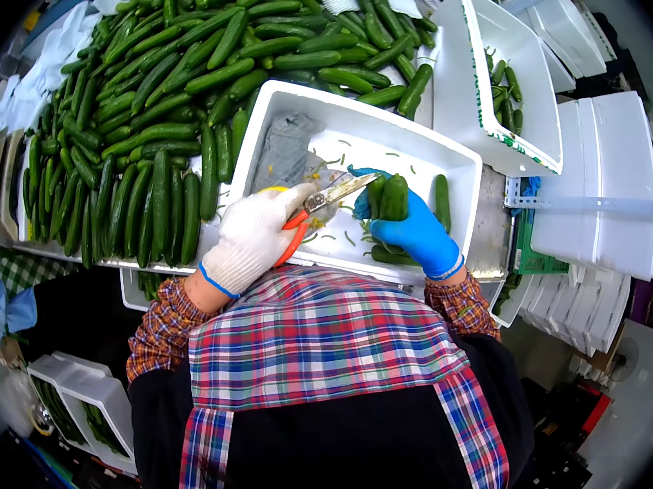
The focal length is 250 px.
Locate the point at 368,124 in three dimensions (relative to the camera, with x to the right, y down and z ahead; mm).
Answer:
(71, -207, 391)

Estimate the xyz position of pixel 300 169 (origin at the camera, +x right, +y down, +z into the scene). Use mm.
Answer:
(-44, -125, 403)

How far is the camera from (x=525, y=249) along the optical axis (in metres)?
0.55

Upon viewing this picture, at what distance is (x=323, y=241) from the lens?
46.6cm

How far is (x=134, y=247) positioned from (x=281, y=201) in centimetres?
34.5

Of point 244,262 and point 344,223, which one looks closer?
point 244,262

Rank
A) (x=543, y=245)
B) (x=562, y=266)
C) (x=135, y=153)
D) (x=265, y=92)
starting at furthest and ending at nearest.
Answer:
1. (x=562, y=266)
2. (x=543, y=245)
3. (x=135, y=153)
4. (x=265, y=92)

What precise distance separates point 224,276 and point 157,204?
23.9cm

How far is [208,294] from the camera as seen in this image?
25.9 cm

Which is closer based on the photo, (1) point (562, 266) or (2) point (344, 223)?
(2) point (344, 223)

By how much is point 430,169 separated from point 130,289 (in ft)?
3.83

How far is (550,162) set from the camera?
0.36 m

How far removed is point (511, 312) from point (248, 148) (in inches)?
58.70

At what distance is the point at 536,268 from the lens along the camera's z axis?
0.58 metres

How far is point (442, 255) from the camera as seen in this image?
0.948 ft

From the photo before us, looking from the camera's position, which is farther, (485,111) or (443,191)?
(443,191)

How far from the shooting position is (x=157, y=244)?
1.250 feet

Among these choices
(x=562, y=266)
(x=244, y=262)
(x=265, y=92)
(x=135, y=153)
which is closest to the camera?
(x=244, y=262)

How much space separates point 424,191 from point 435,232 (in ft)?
0.80

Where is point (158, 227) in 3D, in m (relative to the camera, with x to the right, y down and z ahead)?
(-0.296, -0.031, 0.371)

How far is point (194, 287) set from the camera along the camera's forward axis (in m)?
0.26

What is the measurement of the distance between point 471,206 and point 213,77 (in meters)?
0.52

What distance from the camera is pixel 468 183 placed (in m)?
0.42
